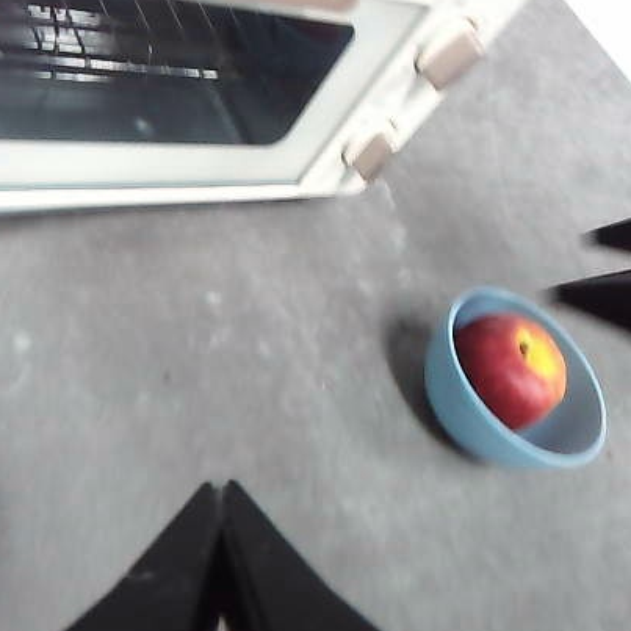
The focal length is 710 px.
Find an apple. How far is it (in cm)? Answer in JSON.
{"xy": [511, 359], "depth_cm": 43.4}
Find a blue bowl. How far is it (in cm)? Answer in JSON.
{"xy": [566, 439], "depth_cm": 45.3}
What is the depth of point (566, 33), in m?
0.98
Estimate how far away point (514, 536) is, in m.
0.45
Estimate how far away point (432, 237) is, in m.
0.59
